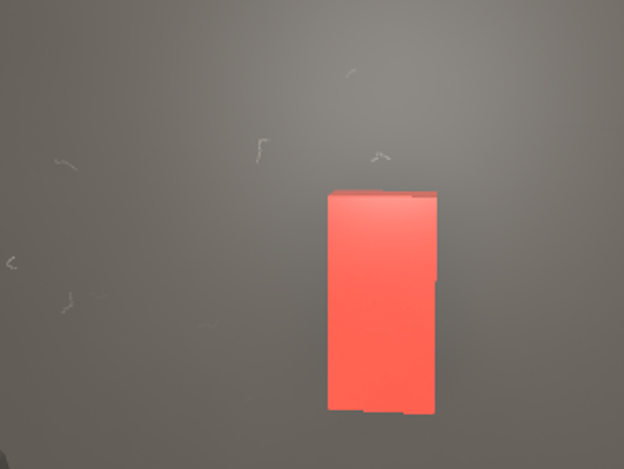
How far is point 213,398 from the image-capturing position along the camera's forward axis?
8.93 inches

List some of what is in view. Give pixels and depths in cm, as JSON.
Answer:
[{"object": "block", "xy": [381, 301], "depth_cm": 19.7}]

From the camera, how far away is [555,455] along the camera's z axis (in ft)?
0.694

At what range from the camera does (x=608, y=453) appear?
209mm

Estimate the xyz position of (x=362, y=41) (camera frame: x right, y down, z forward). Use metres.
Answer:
(0.014, -0.054, 0.201)

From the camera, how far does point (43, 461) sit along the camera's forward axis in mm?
241

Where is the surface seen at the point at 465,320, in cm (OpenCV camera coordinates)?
(4.5, 2.5, 20.9)

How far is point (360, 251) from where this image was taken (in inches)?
7.70

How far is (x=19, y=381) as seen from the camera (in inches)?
9.34

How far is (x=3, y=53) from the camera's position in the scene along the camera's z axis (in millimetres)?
220

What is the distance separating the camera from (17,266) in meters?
0.231
